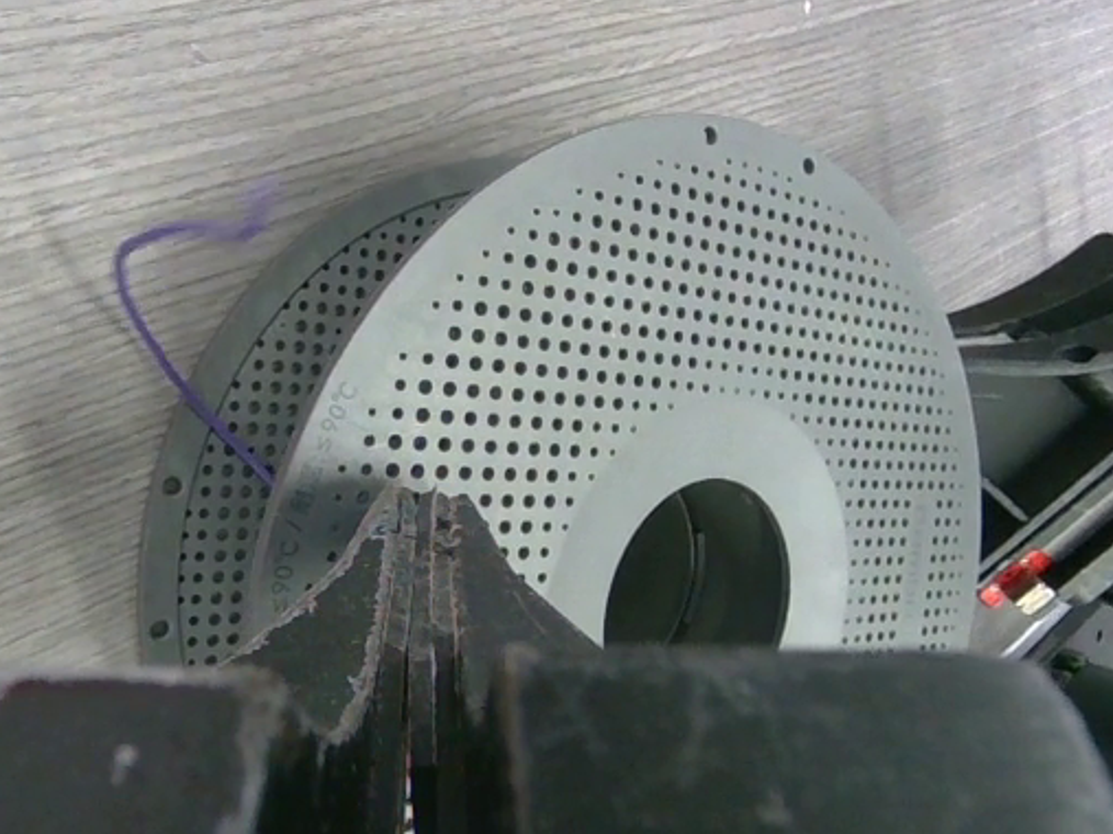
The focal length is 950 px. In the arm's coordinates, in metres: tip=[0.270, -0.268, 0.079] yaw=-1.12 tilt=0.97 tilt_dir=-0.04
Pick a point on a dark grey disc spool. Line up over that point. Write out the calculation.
Dark grey disc spool: at (273, 345)
Spot straight below the gripper: (253, 467)
Gap right in the picture ≈ 0.006 m
Gap up in the picture ≈ 0.026 m
Picture right, in the arm's axes = (cos(yaw), sin(yaw)) = (cos(-1.12), sin(-1.12)) = (0.436, -0.900)
Picture up, in the arm's axes = (-sin(yaw), cos(yaw)) = (0.900, 0.436)
Move = gap right · picture right + gap up · picture up = 0.006 · (0.436, -0.900) + 0.026 · (0.900, 0.436) = (0.026, 0.006) m
Target = tip + move = (0.270, -0.268) + (0.026, 0.006) = (0.296, -0.262) m
Distance to move = √(0.026² + 0.006²) = 0.027 m
Lined up to begin with (within 0.02 m)? 0.027 ≥ 0.02, so no
